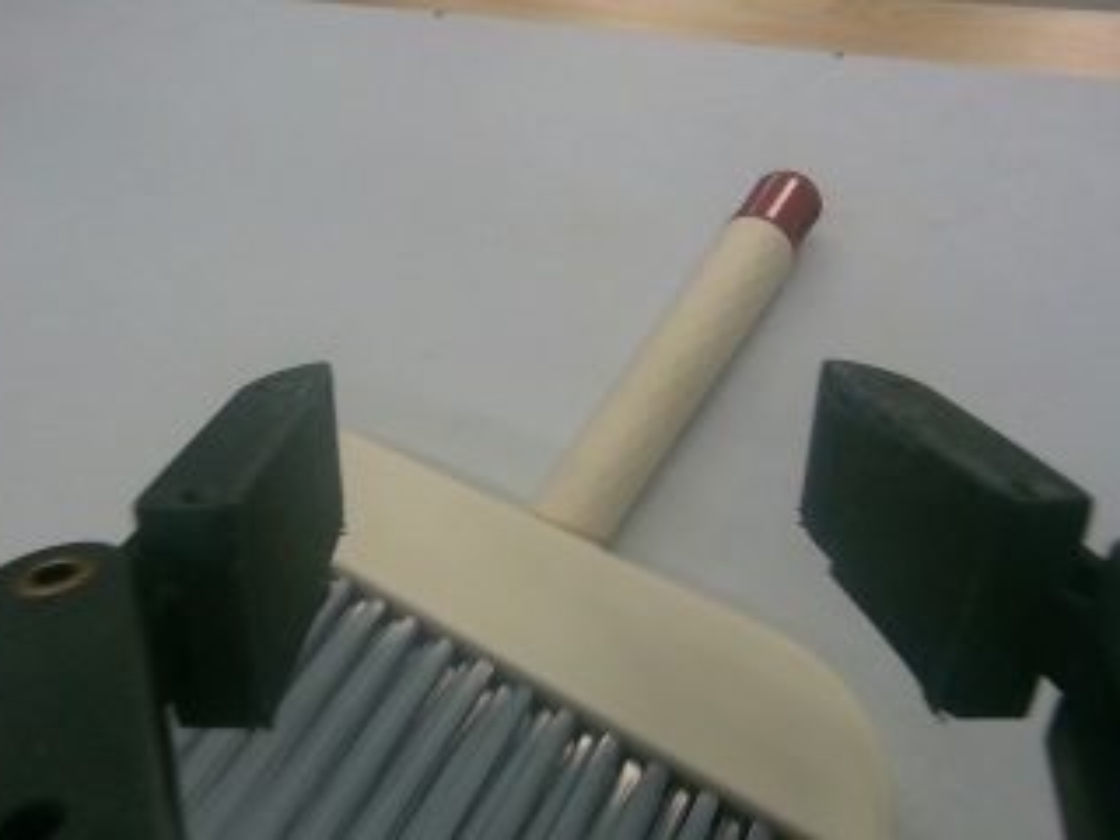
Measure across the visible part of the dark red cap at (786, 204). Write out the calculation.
Real span ~ 1.9 cm
Edges: (758, 189), (813, 219)
Span in pixels = sqrt((813 - 758)**2 + (219 - 189)**2) = 63 px
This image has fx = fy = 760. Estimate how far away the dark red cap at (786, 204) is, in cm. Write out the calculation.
Distance = focal length * real span / span in pixels = 760 * 1.9 / 63 = 22.9 cm
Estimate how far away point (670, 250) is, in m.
0.250
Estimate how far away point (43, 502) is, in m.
0.220
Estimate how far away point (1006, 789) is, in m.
0.140
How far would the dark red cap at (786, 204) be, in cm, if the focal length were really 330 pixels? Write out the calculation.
Distance = focal length * real span / span in pixels = 330 * 1.9 / 63 = 10.0 cm
